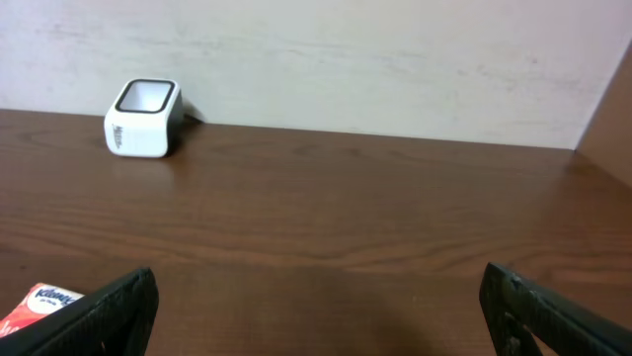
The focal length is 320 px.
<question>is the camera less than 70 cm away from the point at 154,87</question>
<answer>yes</answer>
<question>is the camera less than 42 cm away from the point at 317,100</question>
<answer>no</answer>
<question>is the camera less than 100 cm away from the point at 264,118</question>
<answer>yes</answer>
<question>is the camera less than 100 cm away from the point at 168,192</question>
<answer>yes</answer>
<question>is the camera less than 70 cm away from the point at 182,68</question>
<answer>yes</answer>
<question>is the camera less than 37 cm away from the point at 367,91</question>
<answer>no</answer>
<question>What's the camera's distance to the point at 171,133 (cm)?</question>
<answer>47.8</answer>
